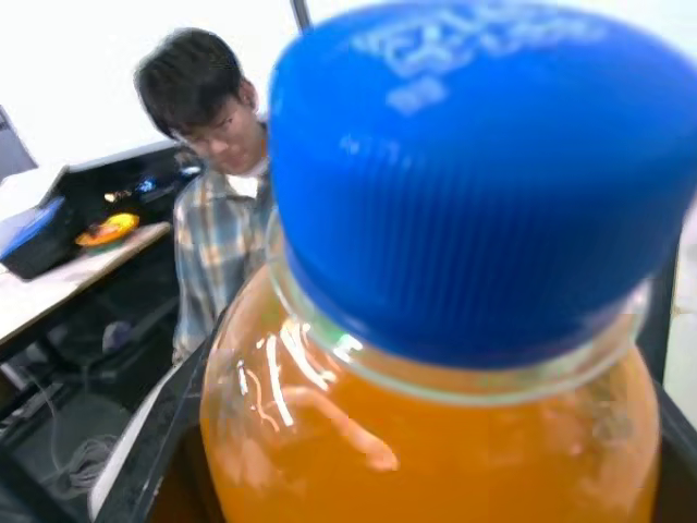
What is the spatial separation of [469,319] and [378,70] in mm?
43

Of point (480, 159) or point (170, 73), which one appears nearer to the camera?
point (480, 159)

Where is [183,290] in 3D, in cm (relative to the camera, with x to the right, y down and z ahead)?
(-40.7, 6.9, 105.4)

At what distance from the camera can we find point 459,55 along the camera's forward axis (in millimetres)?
74

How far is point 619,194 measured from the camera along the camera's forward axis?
0.060m

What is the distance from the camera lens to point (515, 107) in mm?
64

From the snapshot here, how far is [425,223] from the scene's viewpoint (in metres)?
0.062

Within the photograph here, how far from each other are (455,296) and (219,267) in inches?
38.64

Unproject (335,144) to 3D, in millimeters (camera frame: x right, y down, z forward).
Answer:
(-2, -18, 66)

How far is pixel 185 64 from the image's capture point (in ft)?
2.566

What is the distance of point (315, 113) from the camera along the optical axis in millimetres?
67

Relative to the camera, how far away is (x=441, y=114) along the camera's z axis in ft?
0.210

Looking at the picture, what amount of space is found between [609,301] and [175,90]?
33.83 inches

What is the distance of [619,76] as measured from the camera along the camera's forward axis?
63 millimetres

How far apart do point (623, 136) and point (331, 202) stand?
0.043 m

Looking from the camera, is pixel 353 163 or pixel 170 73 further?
pixel 170 73

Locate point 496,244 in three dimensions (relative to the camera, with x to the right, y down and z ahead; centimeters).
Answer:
(2.1, -0.3, 6.2)

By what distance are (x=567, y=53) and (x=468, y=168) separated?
2.8cm

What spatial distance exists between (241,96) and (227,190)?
216mm

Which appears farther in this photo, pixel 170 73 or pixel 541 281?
pixel 170 73

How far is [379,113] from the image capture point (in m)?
0.065
